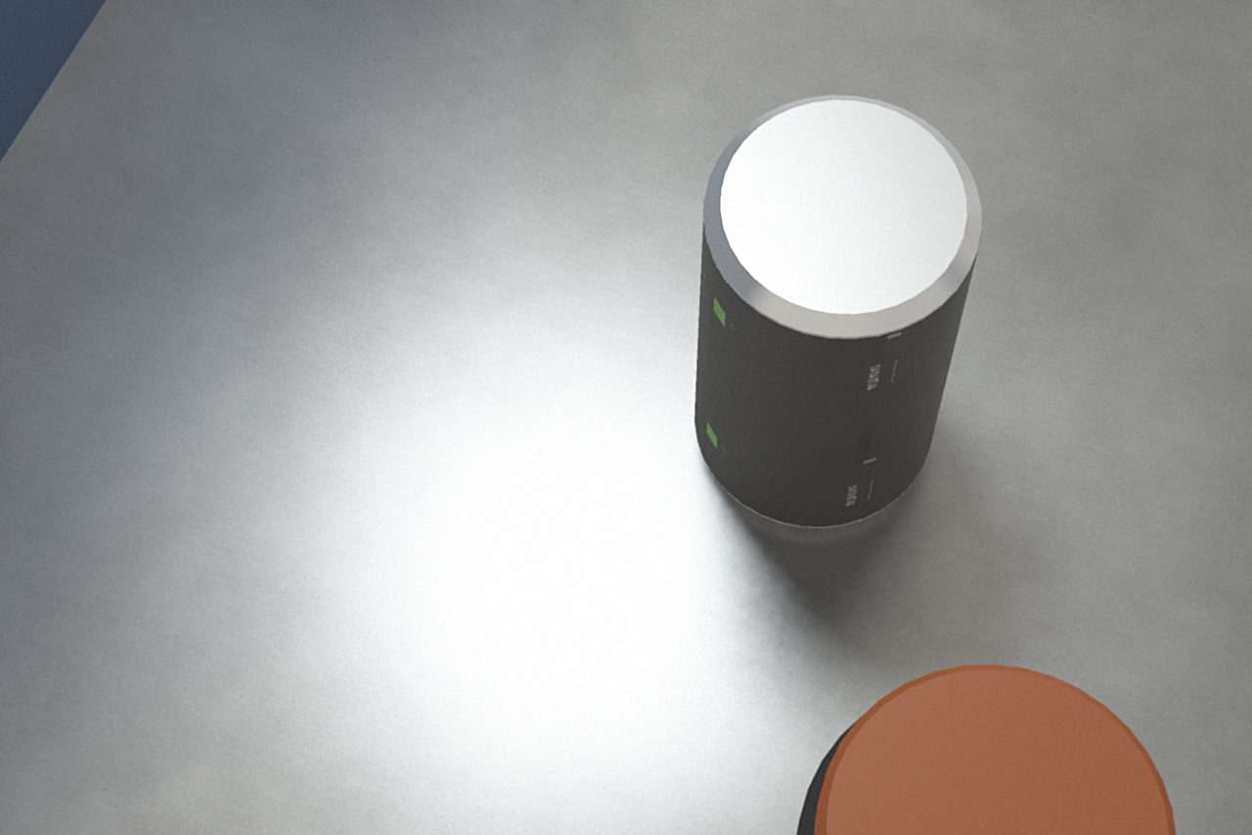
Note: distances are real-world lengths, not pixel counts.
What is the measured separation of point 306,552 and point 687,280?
13.4 centimetres

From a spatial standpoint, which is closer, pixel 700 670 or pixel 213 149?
pixel 700 670

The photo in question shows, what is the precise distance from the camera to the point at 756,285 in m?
0.61

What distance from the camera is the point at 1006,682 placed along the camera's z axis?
1.904ft

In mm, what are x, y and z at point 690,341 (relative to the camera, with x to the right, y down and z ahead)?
(18, -21, 738)

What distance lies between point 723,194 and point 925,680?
0.12m

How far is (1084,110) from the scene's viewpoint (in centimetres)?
77.0

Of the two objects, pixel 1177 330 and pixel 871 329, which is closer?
pixel 871 329

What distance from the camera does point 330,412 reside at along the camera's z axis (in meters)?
0.73

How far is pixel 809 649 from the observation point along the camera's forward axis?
0.70 metres

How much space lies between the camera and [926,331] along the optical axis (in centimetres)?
61.8

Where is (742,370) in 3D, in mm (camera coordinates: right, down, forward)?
(29, -12, 642)

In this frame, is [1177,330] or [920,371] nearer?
[920,371]

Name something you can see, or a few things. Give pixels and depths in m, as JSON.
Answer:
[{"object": "can", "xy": [829, 306], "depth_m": 0.605}]

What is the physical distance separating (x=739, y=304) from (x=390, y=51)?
0.21m

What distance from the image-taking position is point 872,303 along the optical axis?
0.60m

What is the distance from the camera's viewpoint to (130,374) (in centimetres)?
73.4

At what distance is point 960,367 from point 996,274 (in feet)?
0.10
